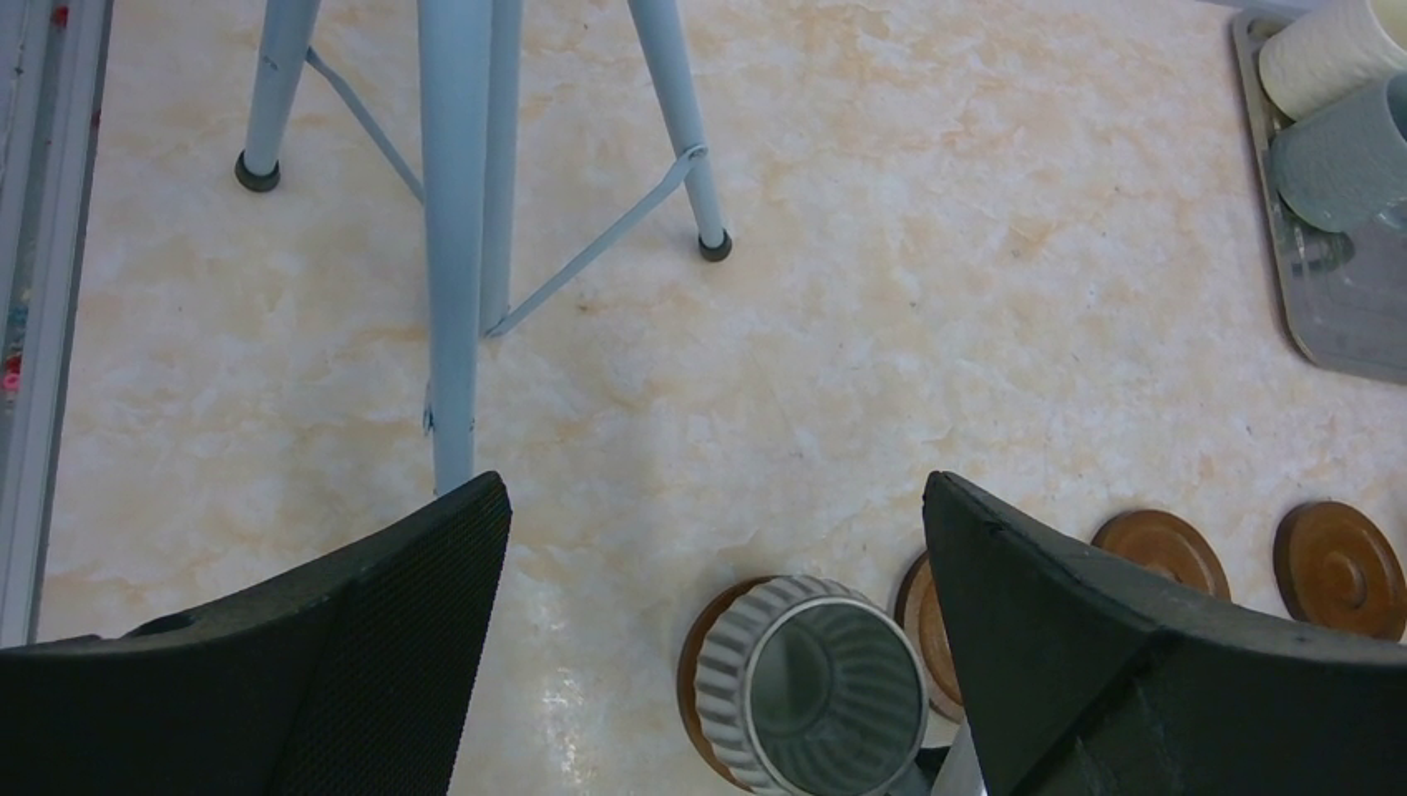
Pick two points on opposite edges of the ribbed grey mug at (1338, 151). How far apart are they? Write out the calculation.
True size ≈ 10.3 cm
Opposite edges: (1338, 101), (1338, 231)
Size in pixels = 231 − 101 = 130 px
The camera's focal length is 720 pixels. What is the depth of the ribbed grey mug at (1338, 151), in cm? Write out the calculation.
Depth = focal length × true size / size in pixels = 720 × 10.3 / 130 = 57.0 cm
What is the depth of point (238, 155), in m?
0.375
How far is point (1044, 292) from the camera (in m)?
0.506
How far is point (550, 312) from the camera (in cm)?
40.1
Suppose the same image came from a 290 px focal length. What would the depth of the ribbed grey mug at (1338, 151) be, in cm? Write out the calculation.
Depth = focal length × true size / size in pixels = 290 × 10.3 / 130 = 23.0 cm
